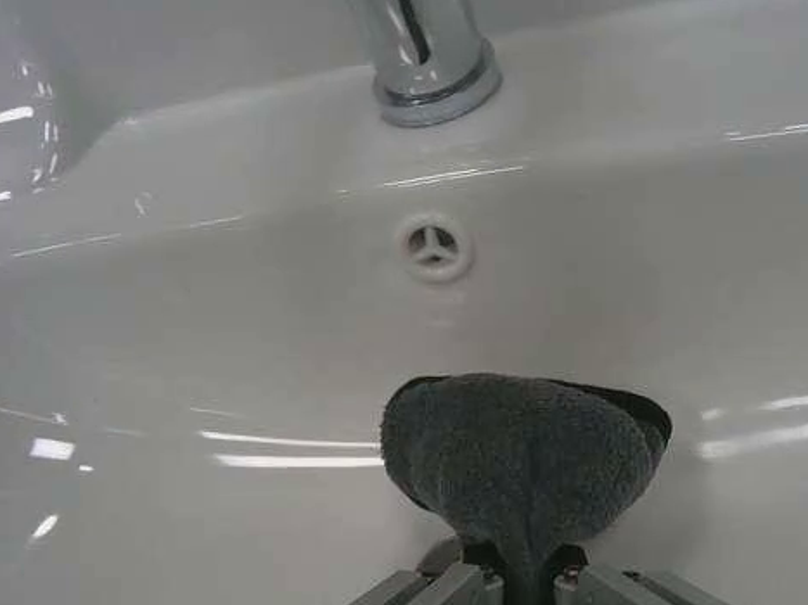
* **the round drain physical width:** 2.5 cm
* **closest to lens, the dark grey towel or the round drain:** The dark grey towel
* **direct distance the tap @ (x=435, y=64)–the washbasin @ (x=750, y=206):** 12.4 cm
* **depth at the washbasin:** 22.2 cm
